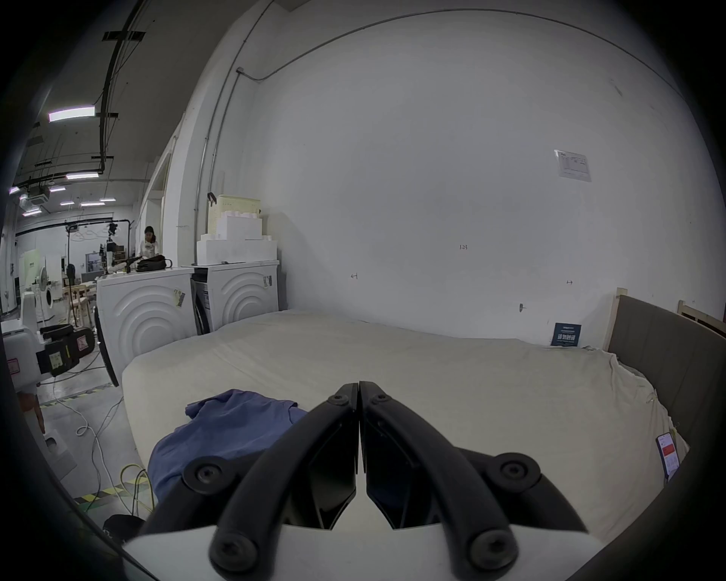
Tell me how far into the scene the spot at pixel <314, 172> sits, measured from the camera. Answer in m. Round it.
The spot at pixel <314, 172> is at a depth of 1.4 meters.

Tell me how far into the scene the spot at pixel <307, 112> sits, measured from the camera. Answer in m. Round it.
The spot at pixel <307, 112> is at a depth of 1.4 meters.

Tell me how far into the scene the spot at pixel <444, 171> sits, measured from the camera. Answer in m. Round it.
The spot at pixel <444, 171> is at a depth of 1.0 meters.

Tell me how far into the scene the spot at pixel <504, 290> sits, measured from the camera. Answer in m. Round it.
The spot at pixel <504, 290> is at a depth of 1.0 meters.

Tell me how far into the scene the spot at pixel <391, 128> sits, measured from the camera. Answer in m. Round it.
The spot at pixel <391, 128> is at a depth of 1.1 meters.

